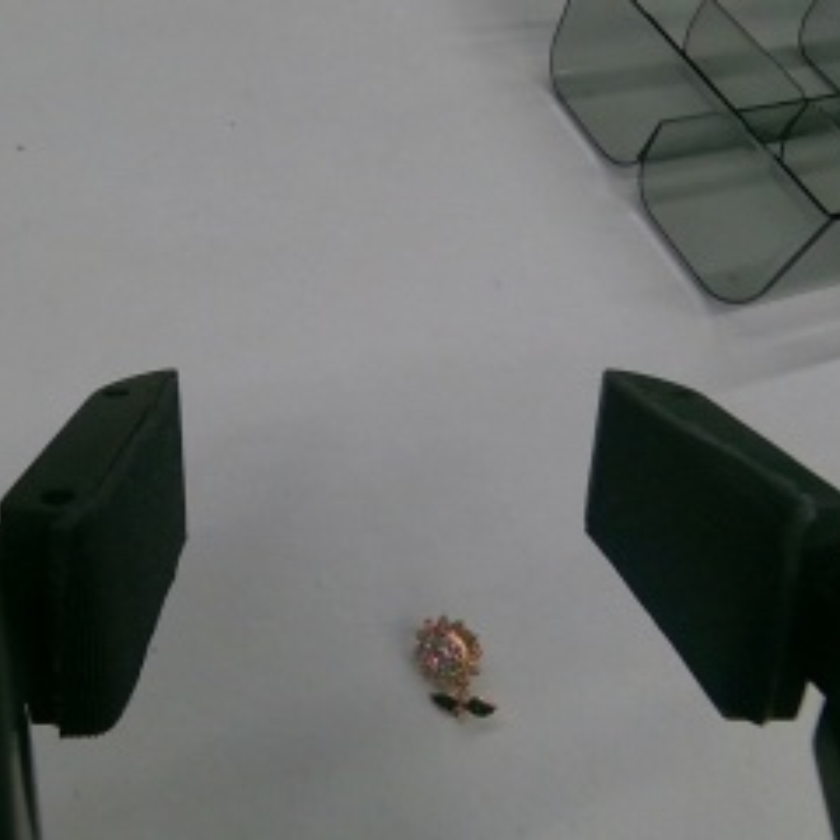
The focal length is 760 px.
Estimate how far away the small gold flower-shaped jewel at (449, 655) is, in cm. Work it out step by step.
Real size ≈ 2.0 cm
Edges: (441, 617), (461, 709)
Apparent size = √((461 - 441)² + (709 - 617)²) = 94 px
Distance from the camera = focal length × real size / apparent size = 760 × 2.0 / 94 = 16.2 cm
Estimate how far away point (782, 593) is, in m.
0.075
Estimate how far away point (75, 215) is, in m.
0.216
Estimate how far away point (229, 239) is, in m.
0.218
